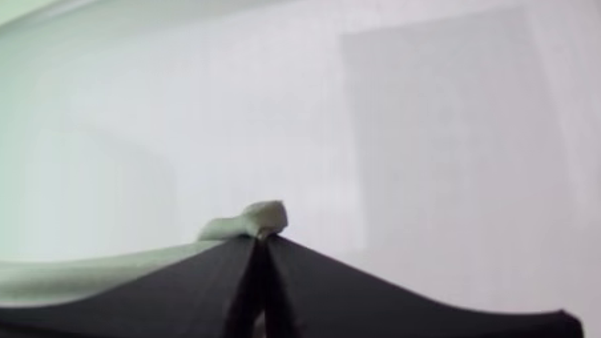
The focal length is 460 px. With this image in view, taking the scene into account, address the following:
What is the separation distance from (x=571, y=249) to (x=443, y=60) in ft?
1.168

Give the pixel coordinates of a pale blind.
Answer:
(476, 129)

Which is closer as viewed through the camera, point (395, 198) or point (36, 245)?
point (395, 198)

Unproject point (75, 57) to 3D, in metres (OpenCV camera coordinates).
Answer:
(-0.464, -0.224, 0.842)

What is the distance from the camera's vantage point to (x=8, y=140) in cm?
83.9

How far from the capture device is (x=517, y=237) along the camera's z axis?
0.609 meters

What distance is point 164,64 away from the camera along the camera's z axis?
78.7cm

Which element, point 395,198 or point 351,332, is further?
point 395,198

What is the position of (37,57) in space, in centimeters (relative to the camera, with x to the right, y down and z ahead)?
(-57.9, -23.8, 87.0)

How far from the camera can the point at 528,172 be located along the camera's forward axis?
2.050 ft

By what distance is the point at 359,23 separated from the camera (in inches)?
28.68

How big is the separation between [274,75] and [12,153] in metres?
0.584

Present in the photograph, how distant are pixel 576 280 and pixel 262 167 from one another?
517mm

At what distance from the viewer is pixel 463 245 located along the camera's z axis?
0.624 metres

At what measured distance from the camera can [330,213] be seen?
0.673m

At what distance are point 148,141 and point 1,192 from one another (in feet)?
1.241

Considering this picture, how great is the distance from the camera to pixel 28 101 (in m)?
0.848

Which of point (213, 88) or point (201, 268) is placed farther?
point (213, 88)
